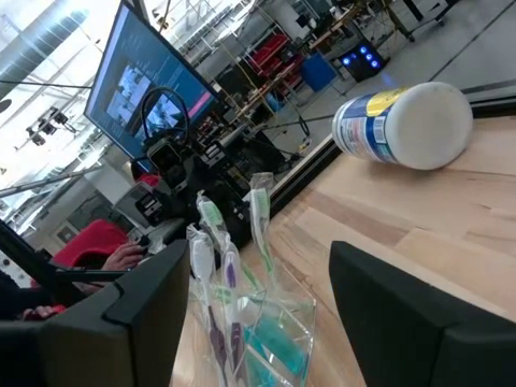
**I need to center on the white Lysol wipes canister. Shift left or right?**
right

**What distance separates the white Lysol wipes canister from the camera?**
16.9 in

